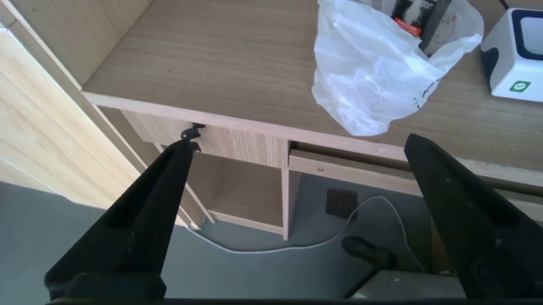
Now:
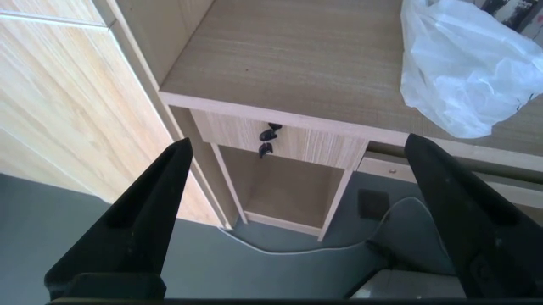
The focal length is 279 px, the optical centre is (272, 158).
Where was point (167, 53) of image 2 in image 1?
[90, 54]
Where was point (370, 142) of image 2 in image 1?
[289, 141]
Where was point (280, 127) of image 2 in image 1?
[203, 126]
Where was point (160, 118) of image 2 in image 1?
[89, 118]
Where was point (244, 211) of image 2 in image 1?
[209, 210]
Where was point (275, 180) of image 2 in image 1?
[241, 179]
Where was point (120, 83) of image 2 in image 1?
[40, 83]
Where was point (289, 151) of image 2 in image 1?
[221, 149]
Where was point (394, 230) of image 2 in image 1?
[360, 228]
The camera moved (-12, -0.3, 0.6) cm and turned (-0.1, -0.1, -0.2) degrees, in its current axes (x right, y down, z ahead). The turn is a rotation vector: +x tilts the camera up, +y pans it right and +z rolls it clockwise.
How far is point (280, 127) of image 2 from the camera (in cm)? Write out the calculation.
In image 1: (203, 126)
Lens distortion: small
With the camera's turn undone = (203, 126) rotated by (0.1, 0.1, 0.2) degrees = (204, 125)
Disparity in x = 204 − 280 = -76 px
Pixels from centre = 204 − 272 = -68 px
Depth = (focal length × move right − pixels from centre × move ahead) ÷ disparity = (279 × (-12) − (-68) × 0.6) ÷ (-76) = (-3348 − (-40.8)) ÷ (-76) = -3307.2 ÷ (-76) = 43.5 cm
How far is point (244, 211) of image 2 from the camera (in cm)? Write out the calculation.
In image 1: (209, 210)
Lens distortion: small
With the camera's turn undone = (209, 210) rotated by (0.1, 0.1, 0.2) degrees = (209, 209)
Disparity in x = 209 − 244 = -35 px
Pixels from centre = 209 − 272 = -63 px
Depth = (focal length × move right − pixels from centre × move ahead) ÷ disparity = (279 × (-12) − (-63) × 0.6) ÷ (-35) = (-3348 − (-37.8)) ÷ (-35) = -3310.2 ÷ (-35) = 94.6 cm
